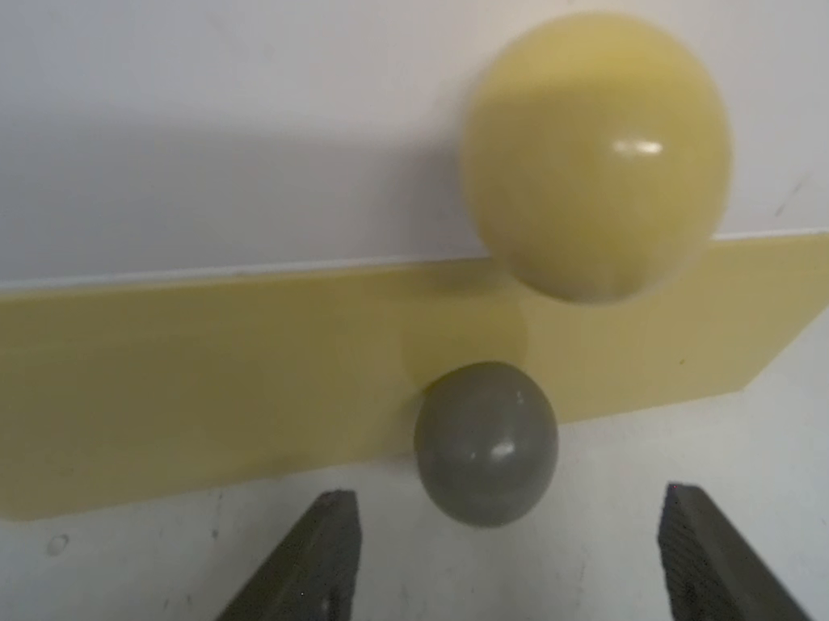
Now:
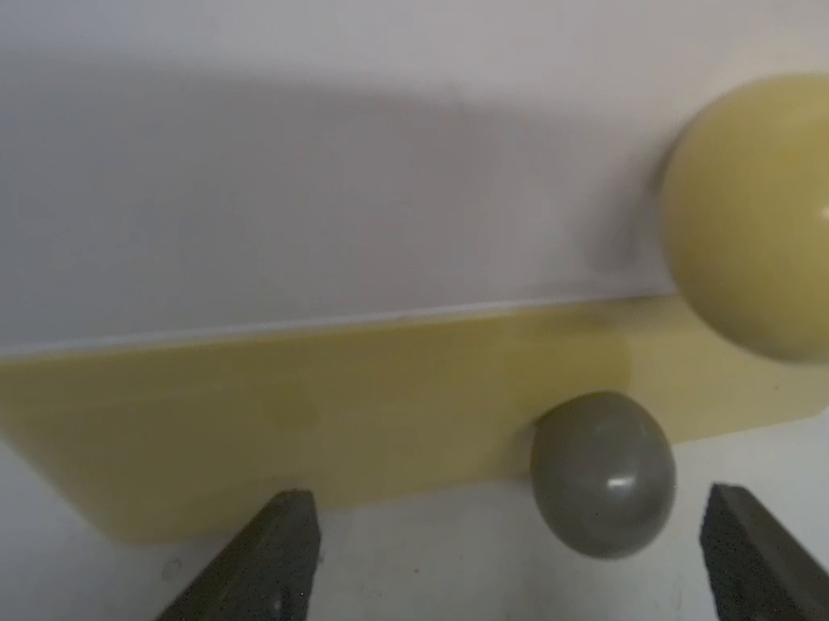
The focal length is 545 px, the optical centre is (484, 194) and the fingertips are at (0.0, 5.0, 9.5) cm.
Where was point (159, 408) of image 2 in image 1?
[3, 369]
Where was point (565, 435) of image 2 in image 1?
[447, 403]
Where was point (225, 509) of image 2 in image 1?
[105, 481]
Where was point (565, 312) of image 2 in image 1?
[411, 272]
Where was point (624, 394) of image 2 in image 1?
[512, 364]
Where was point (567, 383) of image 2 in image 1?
[452, 351]
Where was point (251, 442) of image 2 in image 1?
[119, 409]
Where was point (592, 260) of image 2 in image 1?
[420, 217]
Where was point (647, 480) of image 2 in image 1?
[524, 446]
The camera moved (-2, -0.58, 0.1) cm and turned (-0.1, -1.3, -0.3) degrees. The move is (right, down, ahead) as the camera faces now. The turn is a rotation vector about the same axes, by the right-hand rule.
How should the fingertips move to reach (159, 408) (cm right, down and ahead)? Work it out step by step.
Match in image 1: (3, 369)
Lens distortion: small
With the camera's turn undone = (3, 369) rotated by (0.1, 1.3, 0.3) degrees = (24, 362)
Shift in x = 24 - 159 = -135 px
Pixels from centre = 24 - 484 = -460 px
Depth = (focal length × move right - pixels from centre × move ahead) / shift = (545 × (-2) - (-460) × 0.1) / (-135) = (-1090 - (-46)) / (-135) = -1044 / (-135) = 7.7 cm
Right of the camera ≈ -4.6 cm
Down from the camera ≈ 2.8 cm
Offset = (right, down, depth) - fingertips = (-4.6, 2.8, 7.7) - (0.0, 5.0, 9.5) = (-4.6, -2.2, -1.8) cm
Is that point where the fingertips would close? no
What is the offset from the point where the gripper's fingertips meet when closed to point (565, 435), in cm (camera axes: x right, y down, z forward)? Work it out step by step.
Match in image 1: (447, 403)
Lens distortion: small
With the camera's turn undone = (447, 403) rotated by (0.1, 1.3, 0.3) degrees = (458, 401)
Shift in x = 458 - 565 = -107 px
Pixels from centre = 458 - 484 = -26 px
Depth = (focal length × move right - pixels from centre × move ahead) / shift = (545 × (-2) - (-26) × 0.1) / (-107) = (-1090 - (-2.6)) / (-107) = -1087.4 / (-107) = 10.2 cm
Right of the camera ≈ 1.5 cm
Down from the camera ≈ 4.2 cm
Offset = (right, down, depth) - fingertips = (1.5, 4.2, 10.2) - (0.0, 5.0, 9.5) = (1.5, -0.8, 0.7) cm
Is that point where the fingertips would close? maybe
